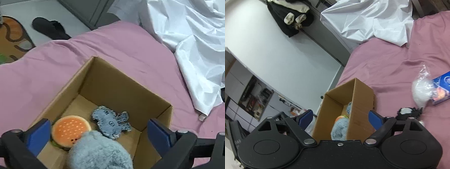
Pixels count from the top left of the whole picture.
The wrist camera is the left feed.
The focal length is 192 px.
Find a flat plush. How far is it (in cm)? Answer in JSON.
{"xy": [111, 121], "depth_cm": 30.3}
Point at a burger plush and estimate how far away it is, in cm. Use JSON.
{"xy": [69, 130], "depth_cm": 26.0}
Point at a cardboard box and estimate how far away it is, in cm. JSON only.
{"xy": [126, 92], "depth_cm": 30.4}
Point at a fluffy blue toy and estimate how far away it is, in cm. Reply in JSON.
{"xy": [98, 153], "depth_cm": 21.2}
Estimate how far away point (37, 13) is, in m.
1.257
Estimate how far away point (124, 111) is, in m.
0.325
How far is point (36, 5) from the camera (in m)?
1.315
